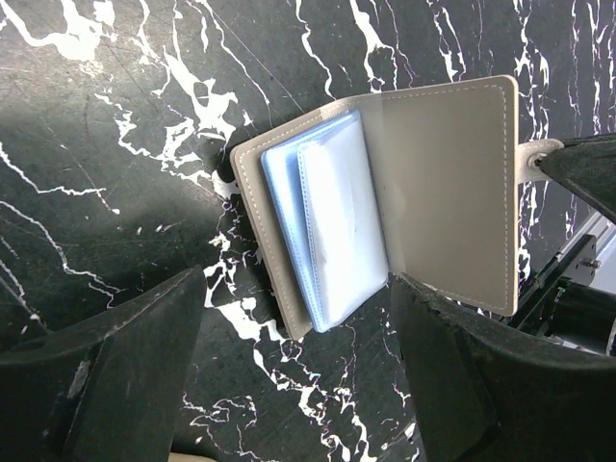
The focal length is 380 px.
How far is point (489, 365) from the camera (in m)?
0.071
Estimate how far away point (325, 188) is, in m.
0.163
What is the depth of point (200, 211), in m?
0.164
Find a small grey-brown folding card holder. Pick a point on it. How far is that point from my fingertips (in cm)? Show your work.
Where the fingertips would meet: pixel (296, 281), depth ~ 14.9 cm
Small grey-brown folding card holder: pixel (375, 185), depth ~ 19.0 cm
Ahead = object depth - fingertip depth = 19.0 - 14.9 = 4.1 cm
Right of the fingertips ~ 3.9 cm
Down from the fingertips ~ -4.3 cm
Straight-line distance = sqrt(ahead**2 + right**2 + down**2) = sqrt(4.1**2 + 3.9**2 + (-4.3)**2) = 7.1 cm
